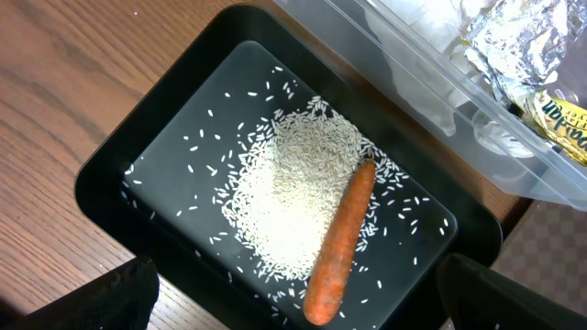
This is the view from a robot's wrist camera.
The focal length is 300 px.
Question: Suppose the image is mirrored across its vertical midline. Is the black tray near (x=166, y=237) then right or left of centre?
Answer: right

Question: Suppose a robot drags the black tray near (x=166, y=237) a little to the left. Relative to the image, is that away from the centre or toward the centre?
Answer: away from the centre

